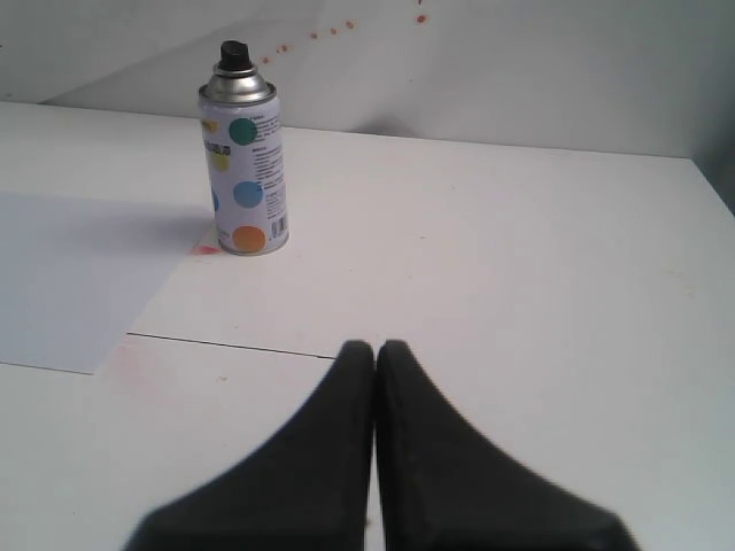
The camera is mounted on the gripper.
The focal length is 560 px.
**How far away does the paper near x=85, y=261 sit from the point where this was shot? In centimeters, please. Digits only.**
47.0

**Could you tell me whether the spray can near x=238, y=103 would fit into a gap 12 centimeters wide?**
Yes.

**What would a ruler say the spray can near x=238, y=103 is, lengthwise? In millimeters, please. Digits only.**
170

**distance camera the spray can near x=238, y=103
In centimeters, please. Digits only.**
41.2

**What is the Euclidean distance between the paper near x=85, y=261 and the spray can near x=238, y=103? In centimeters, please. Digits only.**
18.9

